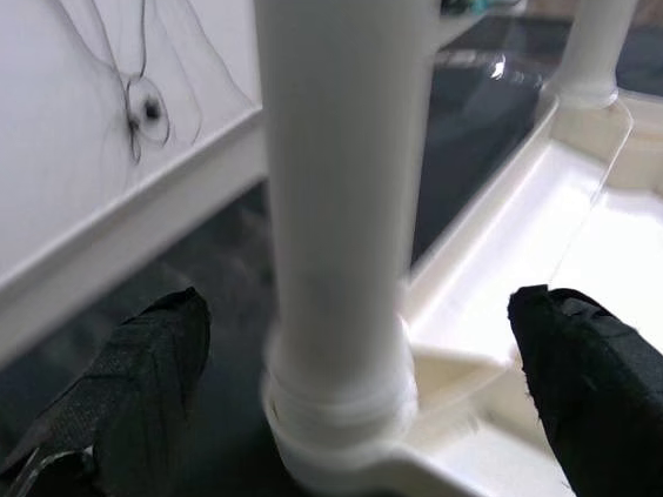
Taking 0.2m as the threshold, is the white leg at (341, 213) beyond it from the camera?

Nope

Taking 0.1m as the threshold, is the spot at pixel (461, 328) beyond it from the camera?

Yep

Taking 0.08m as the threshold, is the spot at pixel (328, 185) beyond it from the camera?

Yep

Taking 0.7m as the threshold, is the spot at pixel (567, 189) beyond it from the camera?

Nope

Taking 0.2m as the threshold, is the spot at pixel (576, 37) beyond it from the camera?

Yep

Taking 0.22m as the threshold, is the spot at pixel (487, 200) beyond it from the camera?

Yep

